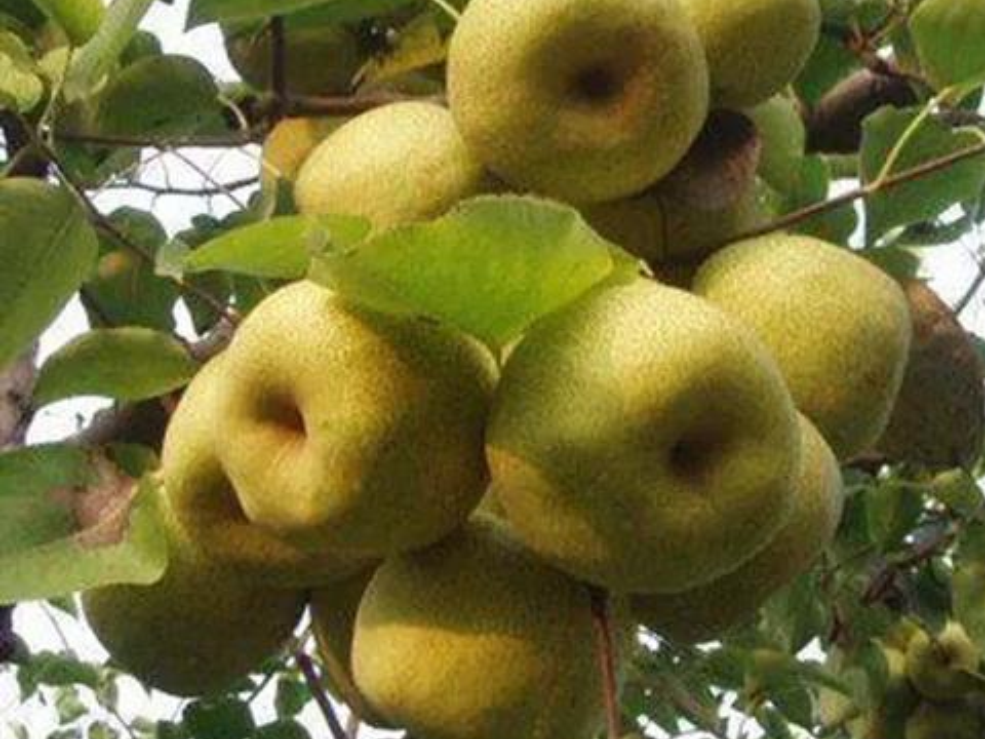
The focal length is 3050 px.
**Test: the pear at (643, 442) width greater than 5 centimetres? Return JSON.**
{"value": true}

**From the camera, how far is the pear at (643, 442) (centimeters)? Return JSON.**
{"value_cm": 75.2}

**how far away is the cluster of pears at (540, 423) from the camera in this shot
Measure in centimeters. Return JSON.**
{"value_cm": 74.8}

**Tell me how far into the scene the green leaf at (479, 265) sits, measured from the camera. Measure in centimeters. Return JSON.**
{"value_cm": 72.7}

